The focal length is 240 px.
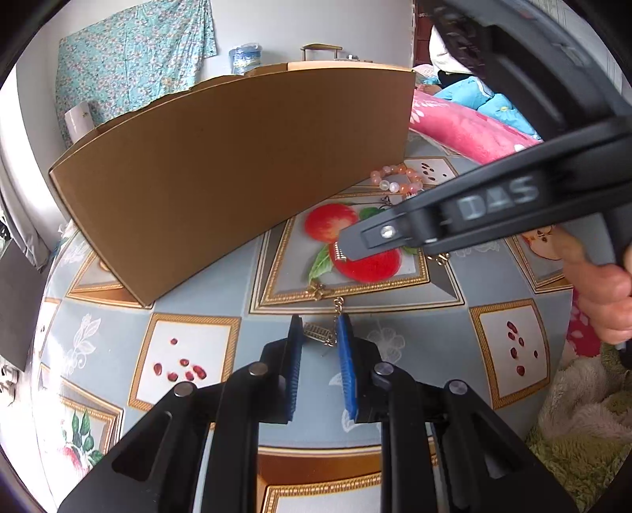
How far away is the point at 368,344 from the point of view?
9.6 cm

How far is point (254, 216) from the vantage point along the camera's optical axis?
160 mm

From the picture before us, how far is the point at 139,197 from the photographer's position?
3.75 inches

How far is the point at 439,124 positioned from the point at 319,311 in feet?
1.33

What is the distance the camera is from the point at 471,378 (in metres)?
0.10

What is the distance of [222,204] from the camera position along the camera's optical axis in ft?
0.45

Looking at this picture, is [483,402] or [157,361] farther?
[157,361]

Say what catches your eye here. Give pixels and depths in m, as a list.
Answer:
- patterned tablecloth [189, 319]: 0.131 m
- cardboard box [237, 169]: 0.128 m
- pink blanket [462, 130]: 0.309 m
- gold earring [320, 333]: 0.125 m

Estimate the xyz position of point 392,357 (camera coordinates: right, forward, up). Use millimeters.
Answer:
(39, 114, -46)

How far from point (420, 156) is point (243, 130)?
228 mm

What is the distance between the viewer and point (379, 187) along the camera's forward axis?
21.4 cm

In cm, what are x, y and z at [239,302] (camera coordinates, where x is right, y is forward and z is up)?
(-4.6, 13.9, -2.1)

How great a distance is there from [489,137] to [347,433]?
17.17 inches

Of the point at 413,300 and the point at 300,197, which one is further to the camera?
the point at 300,197

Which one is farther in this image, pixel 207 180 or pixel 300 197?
pixel 300 197

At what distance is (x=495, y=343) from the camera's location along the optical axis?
110mm

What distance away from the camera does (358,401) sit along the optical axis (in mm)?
68

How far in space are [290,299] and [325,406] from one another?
64 mm
